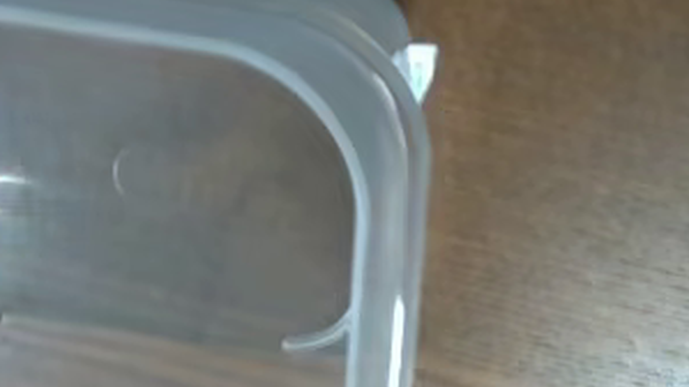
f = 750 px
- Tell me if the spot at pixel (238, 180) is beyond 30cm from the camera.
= no
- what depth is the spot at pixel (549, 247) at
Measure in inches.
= 7.8
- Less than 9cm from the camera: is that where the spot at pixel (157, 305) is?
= no
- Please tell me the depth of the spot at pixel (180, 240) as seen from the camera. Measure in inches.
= 8.6
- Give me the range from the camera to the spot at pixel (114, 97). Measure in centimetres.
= 20.4
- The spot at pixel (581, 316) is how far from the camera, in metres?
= 0.203
